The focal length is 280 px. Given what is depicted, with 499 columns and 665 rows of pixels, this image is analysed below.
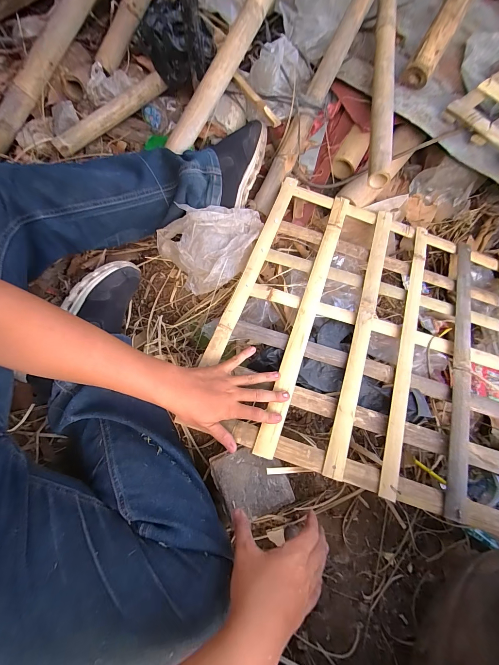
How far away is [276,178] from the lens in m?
0.607

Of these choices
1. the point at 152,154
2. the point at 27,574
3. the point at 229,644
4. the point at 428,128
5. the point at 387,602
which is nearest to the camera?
the point at 229,644

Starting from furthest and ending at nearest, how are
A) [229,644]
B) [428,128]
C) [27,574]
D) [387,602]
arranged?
1. [428,128]
2. [387,602]
3. [27,574]
4. [229,644]

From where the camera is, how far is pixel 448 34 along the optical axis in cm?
61.9

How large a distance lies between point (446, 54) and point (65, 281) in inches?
42.17

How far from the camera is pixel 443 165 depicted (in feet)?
1.999

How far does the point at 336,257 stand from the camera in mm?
568

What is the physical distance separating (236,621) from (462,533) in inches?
16.16

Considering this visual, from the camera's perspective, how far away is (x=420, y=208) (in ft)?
2.196

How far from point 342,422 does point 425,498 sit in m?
0.149

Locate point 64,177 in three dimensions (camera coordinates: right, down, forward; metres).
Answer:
(-0.302, -0.252, 0.454)

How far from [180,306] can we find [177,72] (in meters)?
0.519

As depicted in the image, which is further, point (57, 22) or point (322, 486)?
point (57, 22)

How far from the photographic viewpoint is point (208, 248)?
523mm

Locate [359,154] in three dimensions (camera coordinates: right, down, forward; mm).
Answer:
(252, -407, 636)

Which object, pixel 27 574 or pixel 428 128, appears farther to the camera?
pixel 428 128

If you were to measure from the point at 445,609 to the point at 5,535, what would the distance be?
1.570 ft

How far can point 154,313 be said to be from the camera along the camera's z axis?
55.9 cm

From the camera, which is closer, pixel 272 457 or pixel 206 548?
pixel 206 548

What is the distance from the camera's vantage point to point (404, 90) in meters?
0.658

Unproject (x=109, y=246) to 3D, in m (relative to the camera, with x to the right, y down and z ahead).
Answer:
(-0.274, -0.168, 0.547)

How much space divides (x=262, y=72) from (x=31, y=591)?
2.941 ft

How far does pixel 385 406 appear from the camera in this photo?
0.446 m
